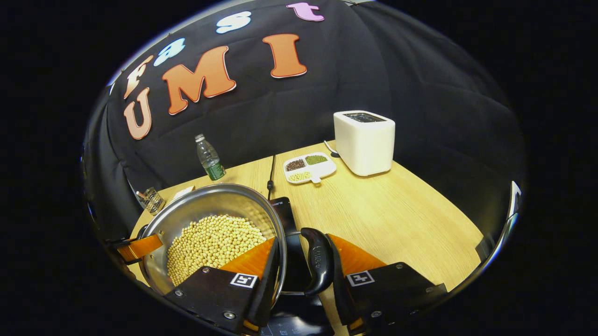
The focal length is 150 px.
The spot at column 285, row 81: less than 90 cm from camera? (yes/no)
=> yes
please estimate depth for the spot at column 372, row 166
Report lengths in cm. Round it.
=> 35 cm
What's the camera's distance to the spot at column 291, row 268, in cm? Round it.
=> 17 cm
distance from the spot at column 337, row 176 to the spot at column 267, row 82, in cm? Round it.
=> 50 cm
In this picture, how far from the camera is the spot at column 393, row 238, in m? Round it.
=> 0.20 m
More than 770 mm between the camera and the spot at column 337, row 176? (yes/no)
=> no
